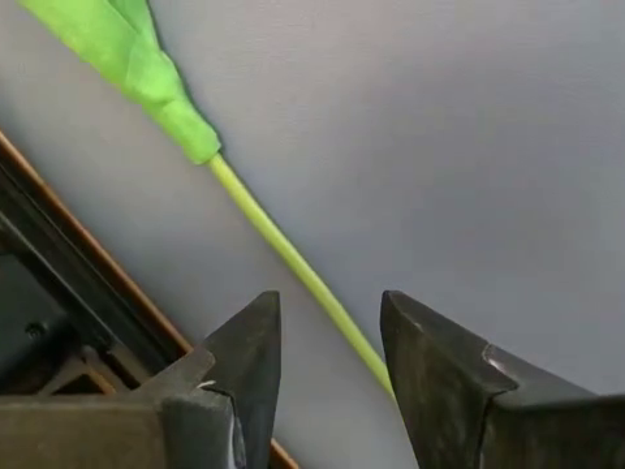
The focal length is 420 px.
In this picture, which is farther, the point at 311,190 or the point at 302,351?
the point at 302,351

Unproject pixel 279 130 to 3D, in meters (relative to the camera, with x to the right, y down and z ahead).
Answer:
(-0.009, -0.028, 0.116)

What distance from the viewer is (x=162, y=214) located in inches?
5.13

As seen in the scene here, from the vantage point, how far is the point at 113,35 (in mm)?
104

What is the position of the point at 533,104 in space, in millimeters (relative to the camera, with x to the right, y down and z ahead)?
(54, -32, 105)

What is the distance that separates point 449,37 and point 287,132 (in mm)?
46

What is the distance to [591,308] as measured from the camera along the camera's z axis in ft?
0.41

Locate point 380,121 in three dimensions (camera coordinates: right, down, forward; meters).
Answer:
(0.018, -0.029, 0.112)

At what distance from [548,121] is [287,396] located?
0.389 feet

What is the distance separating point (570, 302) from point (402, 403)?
0.217 ft

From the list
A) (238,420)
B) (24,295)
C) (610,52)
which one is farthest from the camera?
(24,295)

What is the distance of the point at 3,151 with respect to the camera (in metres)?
0.13

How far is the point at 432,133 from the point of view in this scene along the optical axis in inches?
4.37

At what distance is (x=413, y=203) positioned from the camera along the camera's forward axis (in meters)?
0.12

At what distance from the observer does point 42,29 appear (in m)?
0.11

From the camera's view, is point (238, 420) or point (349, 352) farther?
point (349, 352)

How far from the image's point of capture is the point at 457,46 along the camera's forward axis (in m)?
0.10

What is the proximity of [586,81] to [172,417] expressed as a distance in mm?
114

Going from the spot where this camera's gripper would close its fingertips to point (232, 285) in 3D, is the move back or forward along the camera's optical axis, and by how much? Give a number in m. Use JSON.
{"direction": "forward", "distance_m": 0.027}

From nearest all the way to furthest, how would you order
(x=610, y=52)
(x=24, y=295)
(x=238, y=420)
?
(x=238, y=420) → (x=610, y=52) → (x=24, y=295)

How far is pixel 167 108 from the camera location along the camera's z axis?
0.365 ft

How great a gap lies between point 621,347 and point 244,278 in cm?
11.5

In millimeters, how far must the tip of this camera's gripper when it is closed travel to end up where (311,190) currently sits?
35

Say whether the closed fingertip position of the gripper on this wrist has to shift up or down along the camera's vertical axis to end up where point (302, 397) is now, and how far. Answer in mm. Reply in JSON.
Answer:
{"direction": "down", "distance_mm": 39}

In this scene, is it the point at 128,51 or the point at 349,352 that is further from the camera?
the point at 349,352

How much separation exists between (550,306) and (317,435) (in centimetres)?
9.2

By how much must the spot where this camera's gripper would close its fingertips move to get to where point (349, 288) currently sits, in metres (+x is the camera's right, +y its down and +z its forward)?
(0.007, -0.003, 0.022)
